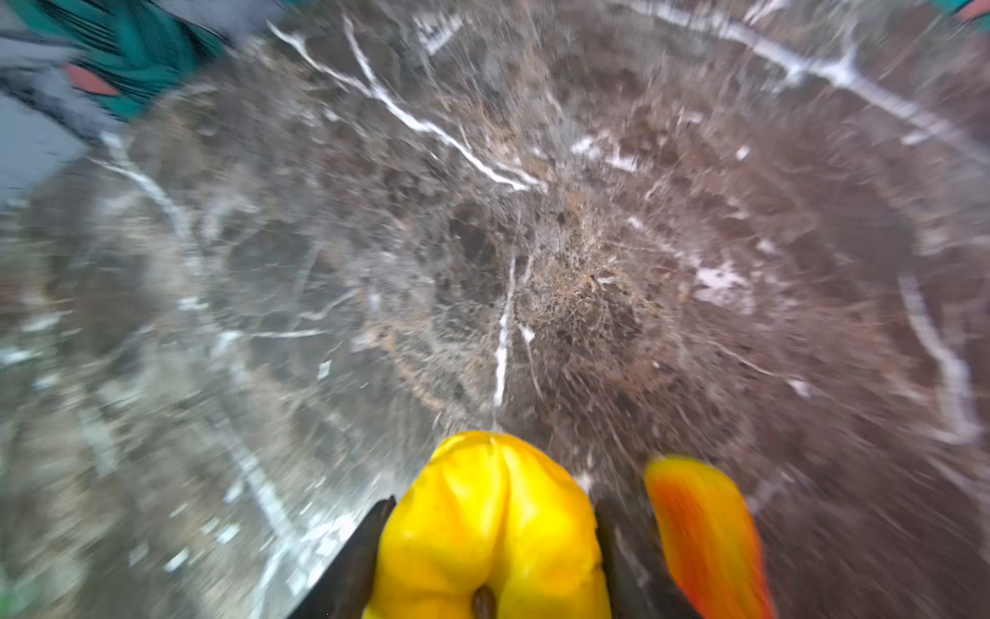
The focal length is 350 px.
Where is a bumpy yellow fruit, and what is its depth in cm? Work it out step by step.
Position in the image: (493, 519)
Edges: (386, 525), (595, 525)
Apparent span = 595 - 386 = 209 px
Actual span ≈ 4.9 cm
Depth = focal length · actual span / apparent span = 350 · 4.9 / 209 = 8.2 cm
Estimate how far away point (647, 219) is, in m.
0.21
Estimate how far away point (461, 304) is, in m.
0.21
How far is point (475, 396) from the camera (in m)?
0.19
